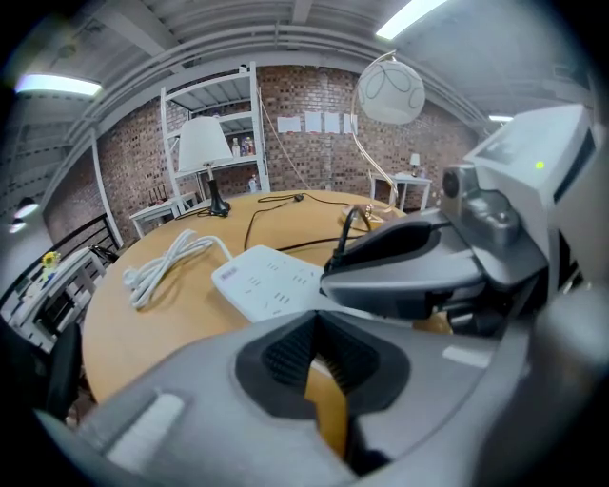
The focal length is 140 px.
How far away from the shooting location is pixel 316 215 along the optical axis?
39.8 centimetres

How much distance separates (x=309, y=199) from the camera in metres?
0.579

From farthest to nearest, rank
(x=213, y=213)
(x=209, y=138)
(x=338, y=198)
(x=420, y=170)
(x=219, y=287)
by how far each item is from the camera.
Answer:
(x=420, y=170), (x=338, y=198), (x=213, y=213), (x=209, y=138), (x=219, y=287)

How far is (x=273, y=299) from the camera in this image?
12.7cm

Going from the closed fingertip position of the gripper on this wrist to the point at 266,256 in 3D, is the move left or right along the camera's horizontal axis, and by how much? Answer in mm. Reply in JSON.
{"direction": "left", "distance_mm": 62}

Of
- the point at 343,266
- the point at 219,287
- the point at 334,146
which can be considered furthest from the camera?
the point at 334,146

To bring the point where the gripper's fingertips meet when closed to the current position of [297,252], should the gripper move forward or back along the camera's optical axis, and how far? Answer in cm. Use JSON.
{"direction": "forward", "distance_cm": 13.0}

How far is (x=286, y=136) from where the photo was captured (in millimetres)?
1490

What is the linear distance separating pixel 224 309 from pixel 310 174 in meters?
1.926

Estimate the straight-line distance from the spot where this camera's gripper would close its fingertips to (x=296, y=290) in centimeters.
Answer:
3.2

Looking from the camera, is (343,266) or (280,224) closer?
(343,266)

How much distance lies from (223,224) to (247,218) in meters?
0.078

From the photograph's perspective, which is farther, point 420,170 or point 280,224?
point 420,170

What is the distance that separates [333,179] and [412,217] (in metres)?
2.006

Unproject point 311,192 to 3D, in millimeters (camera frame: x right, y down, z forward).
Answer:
(22, -252, 710)

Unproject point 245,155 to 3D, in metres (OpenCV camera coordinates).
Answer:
(-0.609, -0.840, 1.198)

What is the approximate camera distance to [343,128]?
5.086 feet

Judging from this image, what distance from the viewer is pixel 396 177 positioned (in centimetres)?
153.7

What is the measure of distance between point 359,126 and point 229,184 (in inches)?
74.60

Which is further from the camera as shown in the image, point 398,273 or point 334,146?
point 334,146

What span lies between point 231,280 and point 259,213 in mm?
339

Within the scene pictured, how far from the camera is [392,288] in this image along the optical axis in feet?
0.203

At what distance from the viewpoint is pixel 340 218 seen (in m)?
0.370

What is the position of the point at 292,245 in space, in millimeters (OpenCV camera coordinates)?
(-27, 9, 260)

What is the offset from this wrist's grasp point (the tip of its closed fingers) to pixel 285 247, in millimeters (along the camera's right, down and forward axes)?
(-46, -42, 140)

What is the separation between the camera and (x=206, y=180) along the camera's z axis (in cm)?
150.0

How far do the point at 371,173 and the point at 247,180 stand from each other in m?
1.764
